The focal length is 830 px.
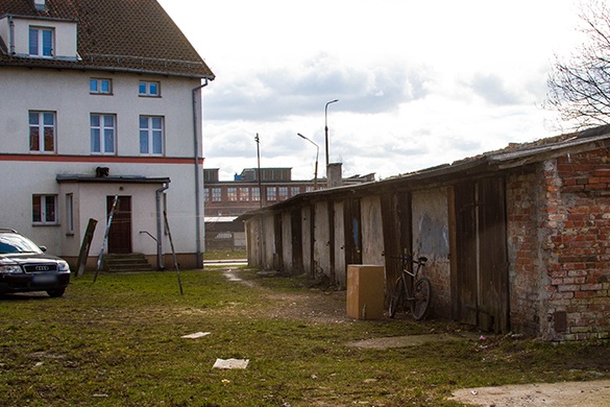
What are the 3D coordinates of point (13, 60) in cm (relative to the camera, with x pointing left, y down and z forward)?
(1048, -514, 3125)

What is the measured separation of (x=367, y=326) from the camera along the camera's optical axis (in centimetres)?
1388

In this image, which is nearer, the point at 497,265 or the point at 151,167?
the point at 497,265

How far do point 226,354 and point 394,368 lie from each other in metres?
2.30

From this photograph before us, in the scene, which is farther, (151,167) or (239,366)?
(151,167)

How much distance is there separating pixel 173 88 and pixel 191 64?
4.03ft

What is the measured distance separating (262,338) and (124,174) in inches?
860

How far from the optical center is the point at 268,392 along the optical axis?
8.25 m

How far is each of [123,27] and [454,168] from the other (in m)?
25.5

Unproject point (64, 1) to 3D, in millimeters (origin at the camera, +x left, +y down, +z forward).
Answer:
(9648, -8093, 34861)

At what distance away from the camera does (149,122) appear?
3378 cm

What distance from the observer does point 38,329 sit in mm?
13557

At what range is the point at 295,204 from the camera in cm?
2598

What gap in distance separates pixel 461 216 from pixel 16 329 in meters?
7.29

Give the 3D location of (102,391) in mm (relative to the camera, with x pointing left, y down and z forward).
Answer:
(2021, 1888, 8446)

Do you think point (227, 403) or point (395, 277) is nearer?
point (227, 403)

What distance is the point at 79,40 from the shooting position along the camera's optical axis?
34024 millimetres

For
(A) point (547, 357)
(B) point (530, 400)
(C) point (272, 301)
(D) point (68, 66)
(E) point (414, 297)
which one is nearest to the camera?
(B) point (530, 400)

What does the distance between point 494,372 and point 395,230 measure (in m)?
7.78

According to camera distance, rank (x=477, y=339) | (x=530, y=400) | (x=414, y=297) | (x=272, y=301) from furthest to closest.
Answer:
(x=272, y=301) > (x=414, y=297) > (x=477, y=339) > (x=530, y=400)

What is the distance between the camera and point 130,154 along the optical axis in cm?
3320

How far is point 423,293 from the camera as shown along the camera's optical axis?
14.4 m

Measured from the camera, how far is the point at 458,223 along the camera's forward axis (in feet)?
44.2
